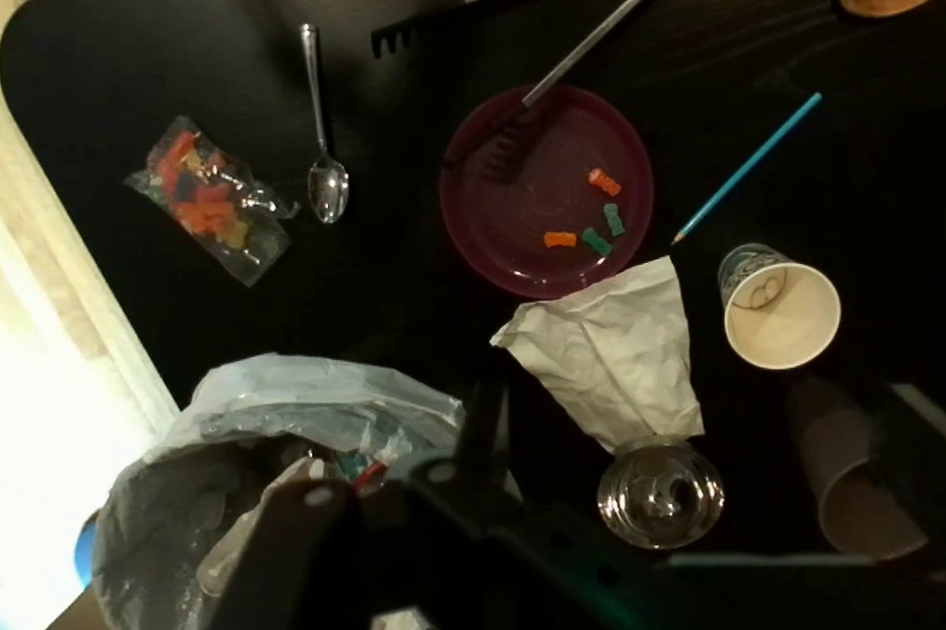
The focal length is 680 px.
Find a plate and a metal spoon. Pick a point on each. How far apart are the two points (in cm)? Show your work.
Plate: at (530, 200), depth ≈ 61.5 cm
Metal spoon: at (328, 186), depth ≈ 60.5 cm
Gap in the image plane ≈ 17.9 cm
Depth gap = 61.5 - 60.5 = 1.0 cm
Distance = √(gap in the image plane² + depth gap²) = √(17.9² + 1.0²) = 17.9 cm
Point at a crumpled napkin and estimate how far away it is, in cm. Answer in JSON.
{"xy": [611, 355], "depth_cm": 66.0}
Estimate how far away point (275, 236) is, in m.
0.633
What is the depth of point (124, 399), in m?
1.540
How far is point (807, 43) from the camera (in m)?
0.560
